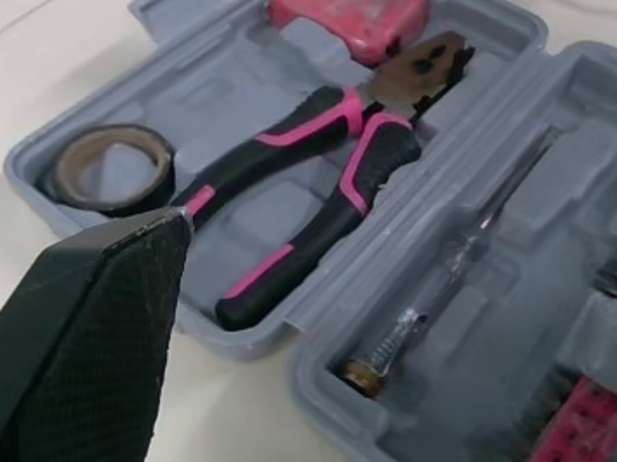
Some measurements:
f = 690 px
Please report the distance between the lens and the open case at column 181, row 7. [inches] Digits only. 11.3
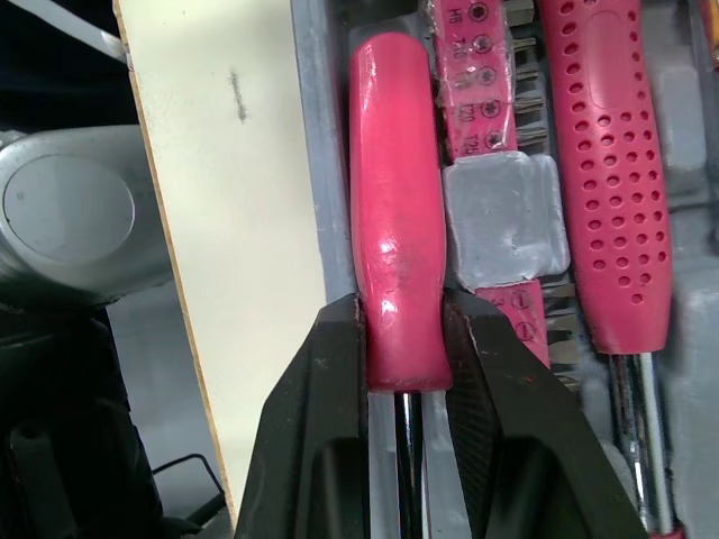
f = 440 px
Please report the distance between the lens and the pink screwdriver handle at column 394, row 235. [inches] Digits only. 3.5
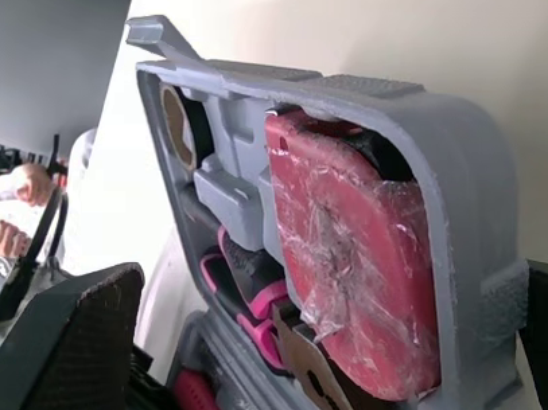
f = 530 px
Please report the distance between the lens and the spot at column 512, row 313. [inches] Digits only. 3.3
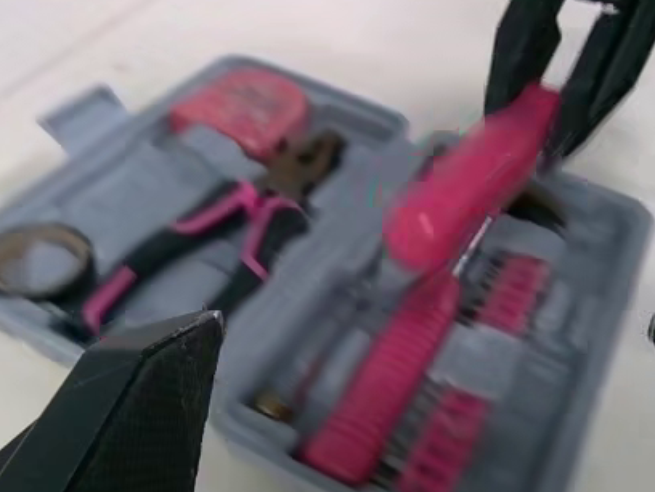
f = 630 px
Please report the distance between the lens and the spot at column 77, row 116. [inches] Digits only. 12.2
